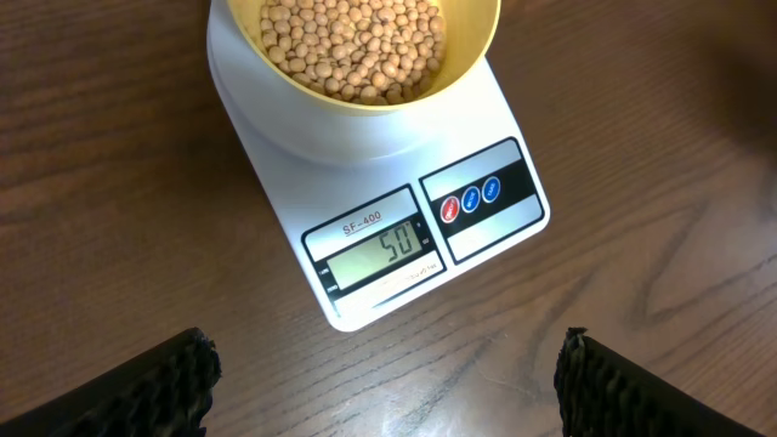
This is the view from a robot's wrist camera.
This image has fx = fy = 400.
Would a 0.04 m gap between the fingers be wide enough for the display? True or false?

true

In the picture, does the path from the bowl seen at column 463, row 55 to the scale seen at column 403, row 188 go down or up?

down

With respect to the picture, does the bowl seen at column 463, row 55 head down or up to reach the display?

down

